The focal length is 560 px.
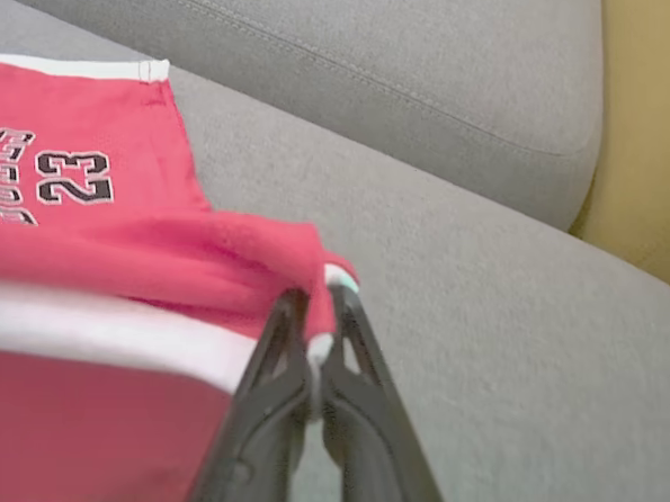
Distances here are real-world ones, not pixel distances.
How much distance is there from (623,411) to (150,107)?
288mm

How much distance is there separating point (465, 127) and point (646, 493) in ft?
0.982

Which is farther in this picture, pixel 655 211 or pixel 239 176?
pixel 655 211

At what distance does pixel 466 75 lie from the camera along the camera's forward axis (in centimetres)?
46.4

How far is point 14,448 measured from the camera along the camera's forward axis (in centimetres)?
17.0

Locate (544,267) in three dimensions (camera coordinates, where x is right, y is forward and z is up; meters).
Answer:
(0.122, 0.331, -0.010)

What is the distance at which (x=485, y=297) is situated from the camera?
295mm

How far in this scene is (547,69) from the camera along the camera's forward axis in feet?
1.666

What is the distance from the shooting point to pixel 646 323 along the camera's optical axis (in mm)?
335

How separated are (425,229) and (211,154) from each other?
123mm

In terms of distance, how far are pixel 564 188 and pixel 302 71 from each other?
0.813 ft

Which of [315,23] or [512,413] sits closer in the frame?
[512,413]

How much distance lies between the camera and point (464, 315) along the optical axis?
0.924 feet

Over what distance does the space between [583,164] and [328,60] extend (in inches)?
9.45

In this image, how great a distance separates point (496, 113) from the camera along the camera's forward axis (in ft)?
1.531

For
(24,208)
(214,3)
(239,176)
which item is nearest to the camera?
(24,208)

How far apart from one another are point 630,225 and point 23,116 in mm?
462

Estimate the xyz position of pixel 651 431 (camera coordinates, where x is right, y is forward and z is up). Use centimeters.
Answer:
(15.8, 28.2, -9.1)

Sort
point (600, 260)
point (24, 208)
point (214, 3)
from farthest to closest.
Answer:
point (214, 3) → point (600, 260) → point (24, 208)

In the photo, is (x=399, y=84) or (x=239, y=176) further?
(x=399, y=84)

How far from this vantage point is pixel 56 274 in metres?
0.140

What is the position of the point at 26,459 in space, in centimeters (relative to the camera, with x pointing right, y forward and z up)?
(-9.8, 17.0, -6.7)

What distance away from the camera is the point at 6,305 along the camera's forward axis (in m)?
0.137
